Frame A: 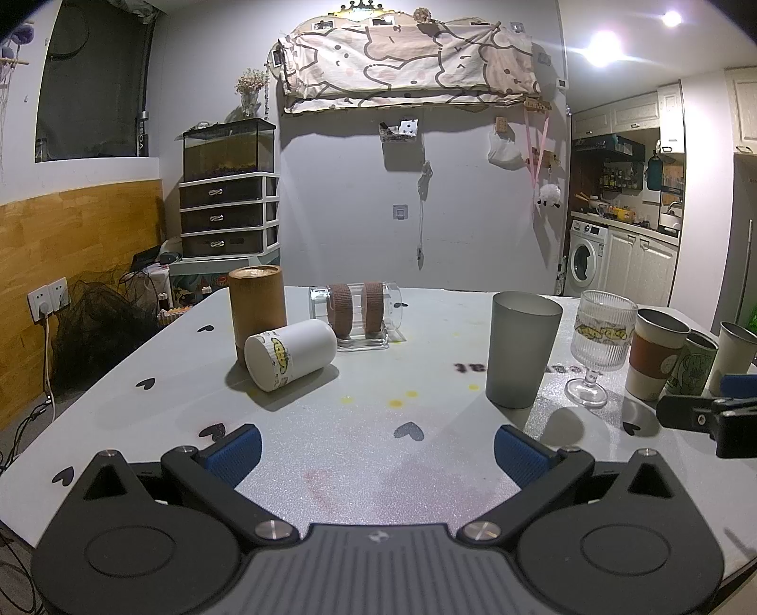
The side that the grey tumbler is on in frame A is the right.
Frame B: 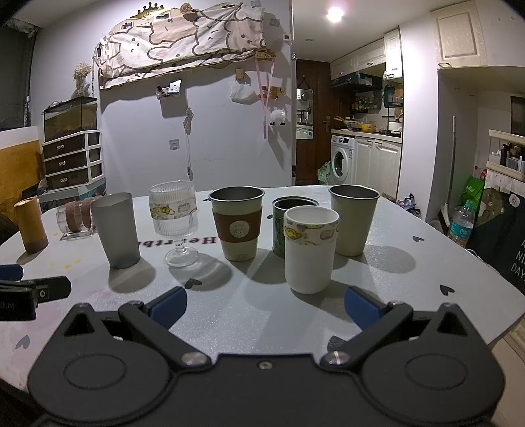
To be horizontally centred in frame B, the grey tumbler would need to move right.
